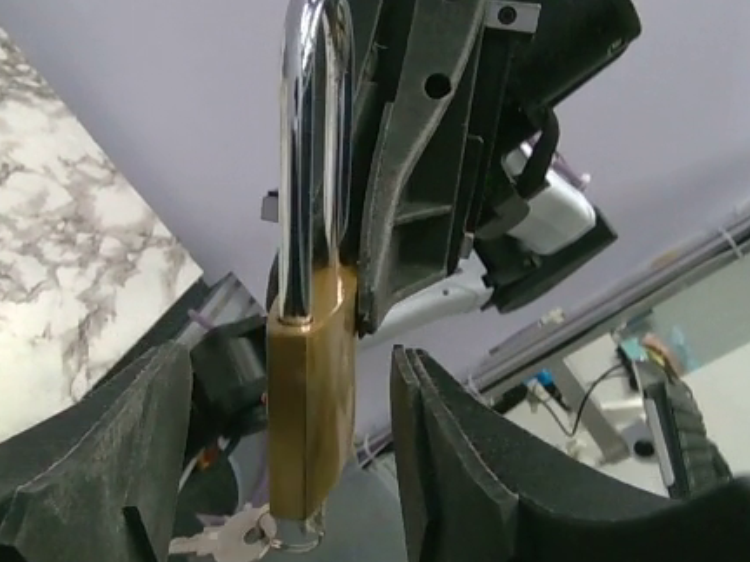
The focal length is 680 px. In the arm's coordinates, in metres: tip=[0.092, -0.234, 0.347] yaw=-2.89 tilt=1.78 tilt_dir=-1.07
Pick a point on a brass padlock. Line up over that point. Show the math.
Brass padlock: at (312, 338)
Spot straight below the gripper: (289, 362)
Gap right in the picture: about -0.006 m, after correcting for the viewing angle (in raw pixels, the point is right of the landing spot)
Gap up in the picture: about -0.008 m, after correcting for the viewing angle (in raw pixels, the point is above the landing spot)
Picture right, in the arm's axes = (cos(yaw), sin(yaw)) = (cos(-2.89), sin(-2.89)) = (-0.969, -0.249)
Picture up, in the arm's axes = (-sin(yaw), cos(yaw)) = (0.249, -0.969)
Move = gap right * picture right + gap up * picture up = -0.006 * (-0.969, -0.249) + (-0.008) * (0.249, -0.969) = (0.004, 0.009) m
Target = tip + move = (0.092, -0.234) + (0.004, 0.009) = (0.096, -0.225) m
Distance to move = sqrt(0.004^2 + 0.009^2) = 0.010 m
Lined up before the move (within 0.02 m)? 0.010 < 0.02, so yes
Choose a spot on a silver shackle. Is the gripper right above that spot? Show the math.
Silver shackle: at (317, 77)
Spot straight below the gripper: (289, 362)
Gap right in the picture: about -0.038 m, after correcting for the viewing angle (in raw pixels, the point is right of the landing spot)
Gap up in the picture: about 0.019 m
Picture right, in the arm's axes = (cos(yaw), sin(yaw)) = (cos(-2.89), sin(-2.89)) = (-0.969, -0.249)
Picture up, in the arm's axes = (-sin(yaw), cos(yaw)) = (0.249, -0.969)
Move = gap right * picture right + gap up * picture up = -0.038 * (-0.969, -0.249) + 0.019 * (0.249, -0.969) = (0.042, -0.009) m
Target = tip + move = (0.092, -0.234) + (0.042, -0.009) = (0.134, -0.243) m
Distance to move = sqrt(0.042^2 + (-0.009)^2) = 0.043 m
Lined up (within 0.02 m)? 0.043 >= 0.02, so no
